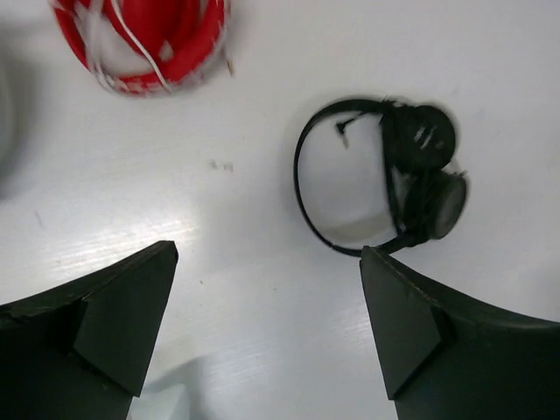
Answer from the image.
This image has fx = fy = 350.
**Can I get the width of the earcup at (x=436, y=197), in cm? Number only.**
5.5

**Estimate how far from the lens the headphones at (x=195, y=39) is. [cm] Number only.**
28.7

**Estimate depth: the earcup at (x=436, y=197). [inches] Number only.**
12.2

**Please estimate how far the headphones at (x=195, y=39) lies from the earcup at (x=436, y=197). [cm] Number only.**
25.1

